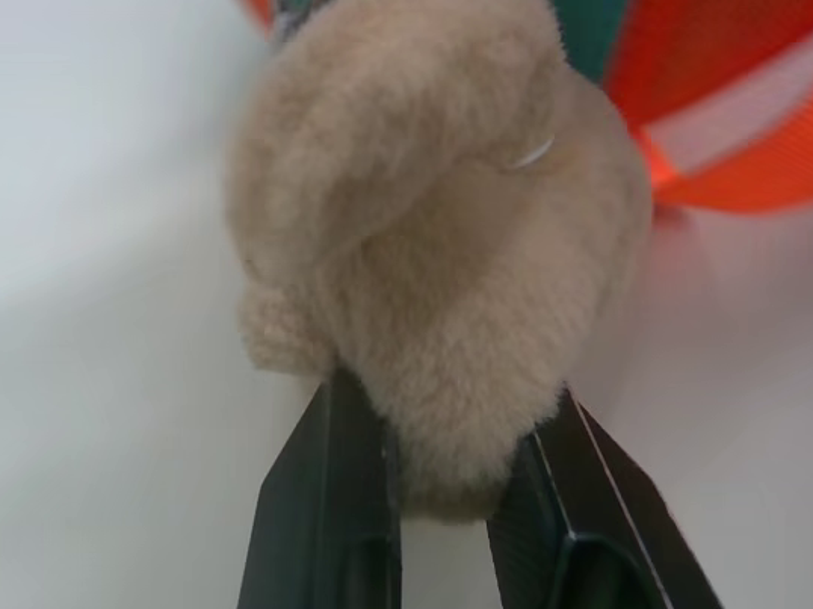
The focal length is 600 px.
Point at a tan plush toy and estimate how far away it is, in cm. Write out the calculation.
Position in the image: (437, 233)
Edges: (328, 375), (551, 4)
Size in the image = √((551 − 328)² + (375 − 4)²) = 433 px
Physical size ≈ 5.1 cm
Depth = focal length × physical size ÷ size in the image = 600 × 5.1 ÷ 433 = 7.1 cm
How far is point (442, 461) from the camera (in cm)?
6.7
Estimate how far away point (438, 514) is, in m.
0.071
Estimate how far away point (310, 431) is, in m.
0.066
